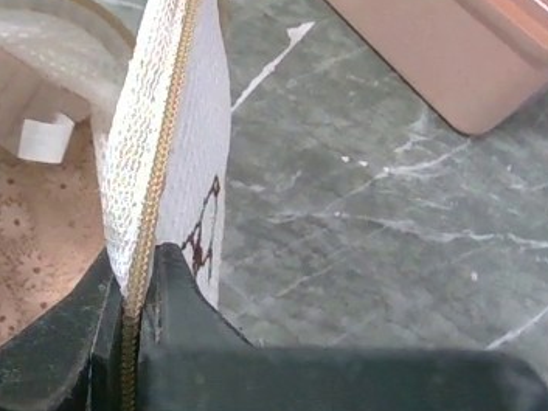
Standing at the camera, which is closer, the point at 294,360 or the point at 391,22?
the point at 294,360

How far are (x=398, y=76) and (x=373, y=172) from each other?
72 mm

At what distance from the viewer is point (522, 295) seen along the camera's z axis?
38.4 centimetres

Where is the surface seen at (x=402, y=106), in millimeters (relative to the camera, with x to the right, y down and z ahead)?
(76, -60, 420)

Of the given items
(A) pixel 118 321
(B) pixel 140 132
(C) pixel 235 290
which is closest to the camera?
(A) pixel 118 321

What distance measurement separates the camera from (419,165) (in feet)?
1.328

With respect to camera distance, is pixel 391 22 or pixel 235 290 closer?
pixel 235 290

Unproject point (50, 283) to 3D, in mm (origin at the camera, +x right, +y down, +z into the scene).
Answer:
(-100, 35, 291)

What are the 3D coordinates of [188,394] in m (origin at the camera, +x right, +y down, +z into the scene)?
(-0.004, 0.009, 0.033)

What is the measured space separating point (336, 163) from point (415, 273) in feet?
0.244

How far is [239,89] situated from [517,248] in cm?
17.9

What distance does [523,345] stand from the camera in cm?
37.2

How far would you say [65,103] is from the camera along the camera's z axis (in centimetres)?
26.8

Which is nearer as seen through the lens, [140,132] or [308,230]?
[140,132]

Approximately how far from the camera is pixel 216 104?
0.158m

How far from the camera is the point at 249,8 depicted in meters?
0.429

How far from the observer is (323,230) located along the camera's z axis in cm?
37.5

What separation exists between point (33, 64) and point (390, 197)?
0.709ft

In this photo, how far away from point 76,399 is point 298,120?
1.137 ft

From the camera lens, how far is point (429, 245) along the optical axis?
0.385 meters

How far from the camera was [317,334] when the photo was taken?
351mm

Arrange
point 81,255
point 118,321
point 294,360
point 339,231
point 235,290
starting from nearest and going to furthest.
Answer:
1. point 294,360
2. point 118,321
3. point 81,255
4. point 235,290
5. point 339,231

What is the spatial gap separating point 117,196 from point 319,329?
243 millimetres
